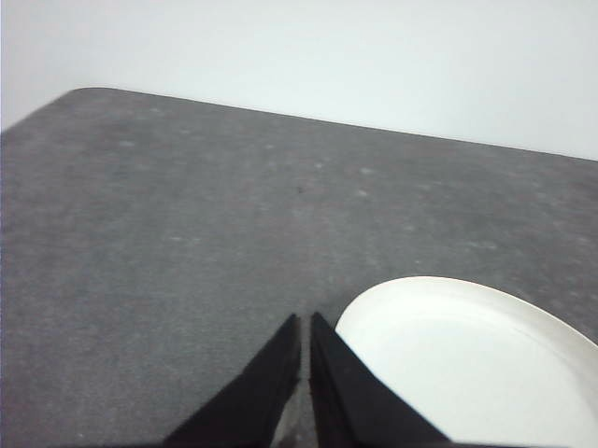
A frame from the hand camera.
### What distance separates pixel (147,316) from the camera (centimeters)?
Around 28.6 cm

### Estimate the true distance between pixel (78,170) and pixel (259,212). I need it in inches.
Around 7.6 in

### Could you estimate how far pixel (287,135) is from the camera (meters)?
Around 0.636 m

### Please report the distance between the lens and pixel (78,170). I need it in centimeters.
Around 44.2 cm

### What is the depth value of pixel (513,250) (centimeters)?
Around 44.9 cm

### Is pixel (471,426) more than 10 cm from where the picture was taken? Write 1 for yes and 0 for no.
1

